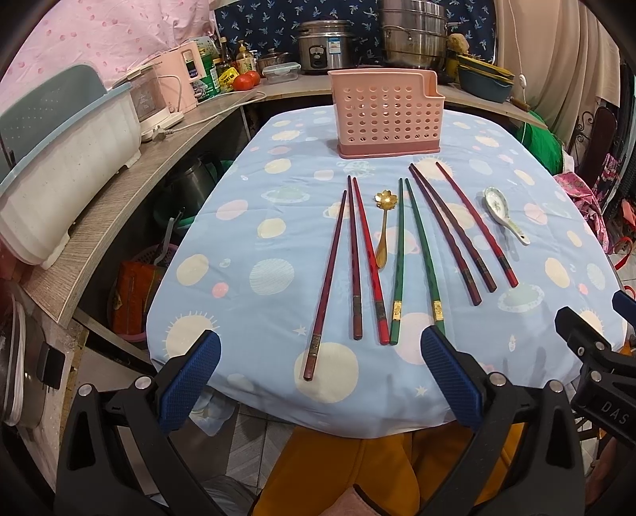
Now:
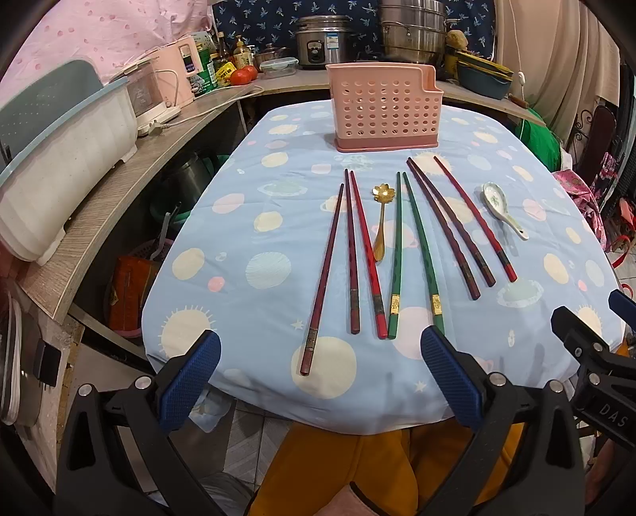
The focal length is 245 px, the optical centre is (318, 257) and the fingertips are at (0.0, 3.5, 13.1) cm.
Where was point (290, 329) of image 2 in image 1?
[293, 335]
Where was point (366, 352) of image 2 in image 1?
[368, 357]
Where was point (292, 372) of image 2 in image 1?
[295, 377]
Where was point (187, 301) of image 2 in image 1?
[191, 307]
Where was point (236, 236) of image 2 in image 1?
[239, 243]
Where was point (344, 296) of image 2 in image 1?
[346, 302]
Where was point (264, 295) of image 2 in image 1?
[267, 301]
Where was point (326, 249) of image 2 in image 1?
[329, 255]
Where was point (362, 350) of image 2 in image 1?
[364, 356]
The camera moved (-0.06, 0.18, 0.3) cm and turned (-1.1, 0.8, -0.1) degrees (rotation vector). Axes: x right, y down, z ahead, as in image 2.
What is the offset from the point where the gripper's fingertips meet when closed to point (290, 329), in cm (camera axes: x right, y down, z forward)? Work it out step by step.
Match in image 1: (293, 335)
Lens distortion: small
Corrected for the turn = (293, 335) rotated by (1.1, -0.8, 0.1) degrees = (290, 330)
Shift in y = 330 - 329 = 1 px, too small to triangulate
Depth ≈ 20.3 cm
Right of the camera ≈ -2.4 cm
Down from the camera ≈ 6.2 cm
Offset = (right, down, depth) - fingertips = (-2.4, 6.2, 20.3) - (0.0, 3.5, 13.1) = (-2.4, 2.7, 7.2) cm
Would closing now pinch that exact spot? no
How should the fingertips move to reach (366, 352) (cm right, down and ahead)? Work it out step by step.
Match in image 1: (368, 357)
Lens distortion: small
Corrected for the turn = (368, 357) rotated by (1.1, -0.8, 0.1) degrees = (364, 351)
Shift in x = 364 - 366 = -2 px, too small to triangulate
Depth ≈ 18.4 cm
Right of the camera ≈ 3.8 cm
Down from the camera ≈ 7.6 cm
Offset = (right, down, depth) - fingertips = (3.8, 7.6, 18.4) - (0.0, 3.5, 13.1) = (3.8, 4.1, 5.3) cm
Would closing now pinch that exact spot? no
